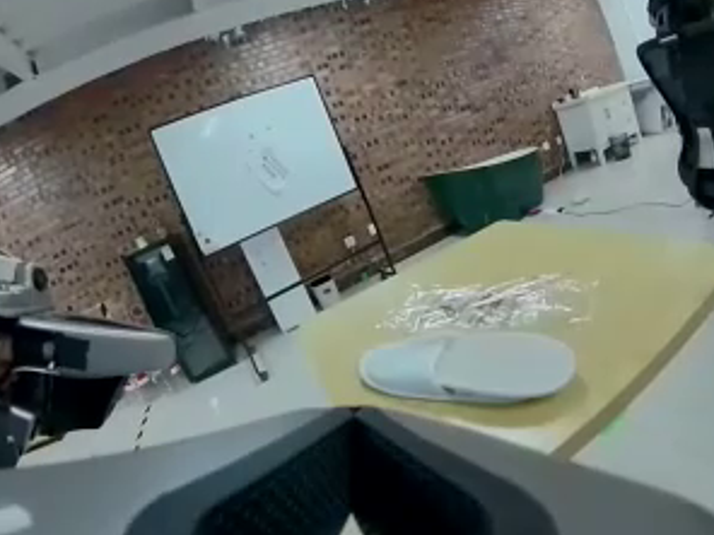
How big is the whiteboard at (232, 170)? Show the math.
Physical size ≈ 115.4 cm
Endpoints: (178, 193), (333, 128)
Size in the image = sqrt((333 - 178)^2 + (193 - 128)^2) = 168 px
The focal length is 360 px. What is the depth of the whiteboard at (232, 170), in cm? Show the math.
Depth = focal length * physical size / size in the image = 360 * 115.4 / 168 = 247.3 cm
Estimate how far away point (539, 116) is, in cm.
386.6
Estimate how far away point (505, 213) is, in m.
3.059
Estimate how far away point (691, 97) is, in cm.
106.1
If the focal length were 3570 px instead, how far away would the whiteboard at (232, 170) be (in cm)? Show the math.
Depth = focal length * physical size / size in the image = 3570 * 115.4 / 168 = 2452.2 cm
